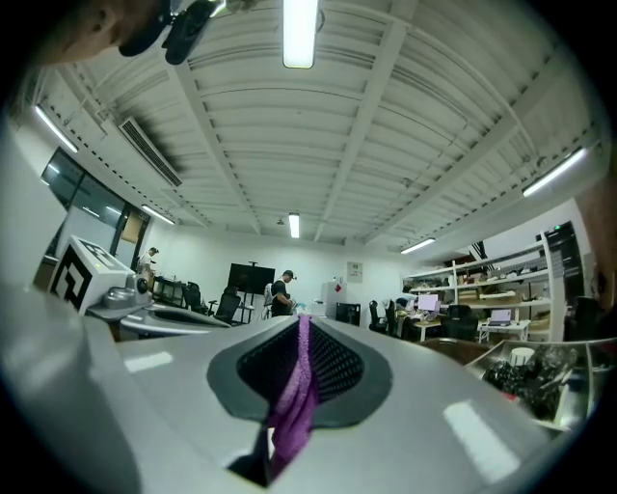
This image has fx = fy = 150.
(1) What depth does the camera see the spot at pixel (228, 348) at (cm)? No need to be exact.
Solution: 5
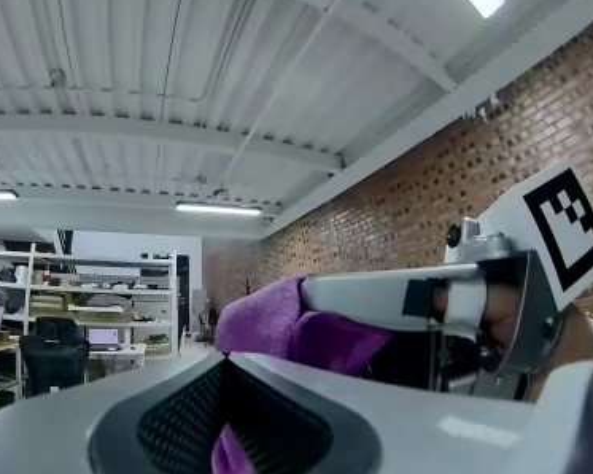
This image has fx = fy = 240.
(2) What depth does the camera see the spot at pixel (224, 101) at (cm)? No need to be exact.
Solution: 209
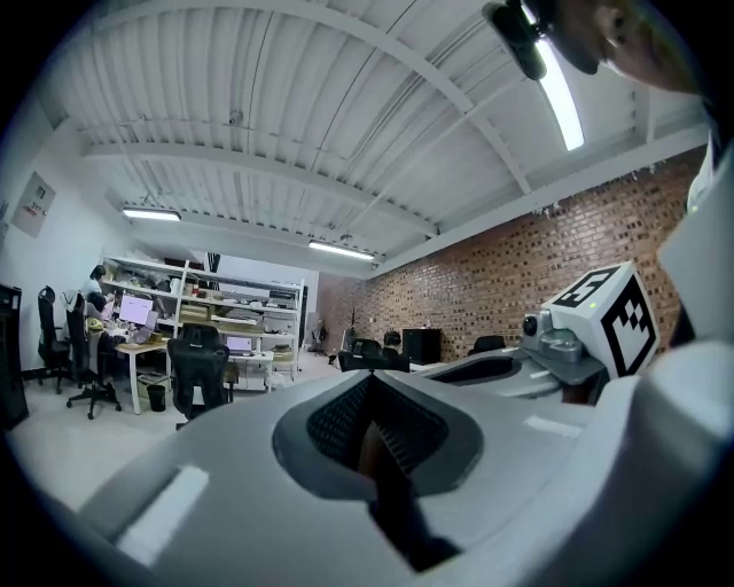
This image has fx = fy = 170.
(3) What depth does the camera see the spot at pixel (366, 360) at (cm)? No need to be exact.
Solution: 154
